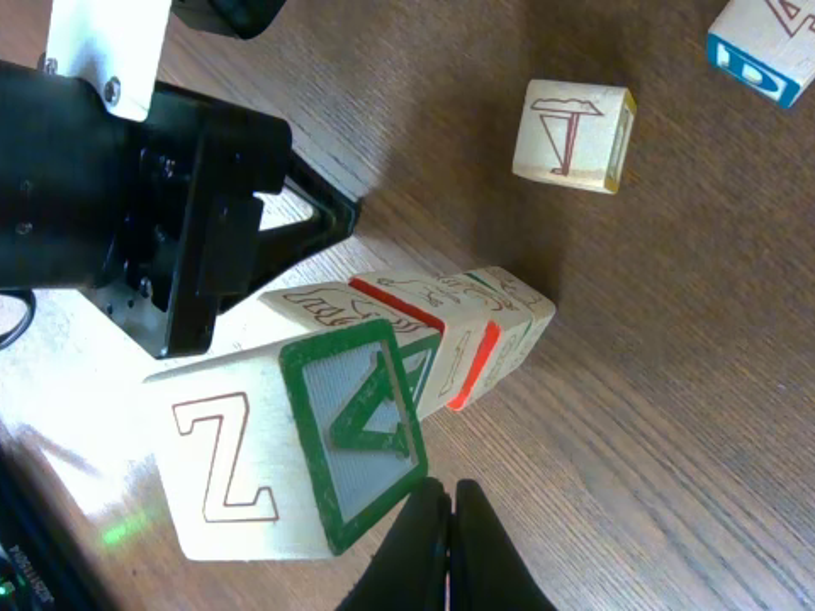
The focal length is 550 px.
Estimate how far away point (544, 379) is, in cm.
21.4
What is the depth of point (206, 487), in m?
0.080
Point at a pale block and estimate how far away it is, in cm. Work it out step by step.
Position in the image: (576, 116)
Endpoints: (565, 186), (583, 85)
Apparent size = sqrt((583 - 565)**2 + (186 - 85)**2) = 103 px
True size ~ 3.0 cm
Distance from the camera = focal length * true size / apparent size = 550 * 3.0 / 103 = 16.0 cm
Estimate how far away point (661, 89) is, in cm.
18.5
